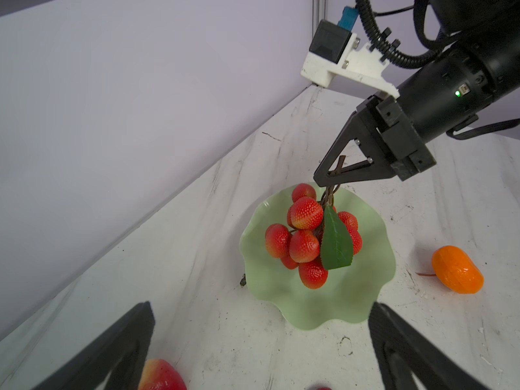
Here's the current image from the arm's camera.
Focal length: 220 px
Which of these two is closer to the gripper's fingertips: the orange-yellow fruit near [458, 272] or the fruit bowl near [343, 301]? the fruit bowl
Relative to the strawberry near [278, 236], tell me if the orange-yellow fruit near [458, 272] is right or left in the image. right
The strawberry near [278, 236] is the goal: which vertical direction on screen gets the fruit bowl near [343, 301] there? up
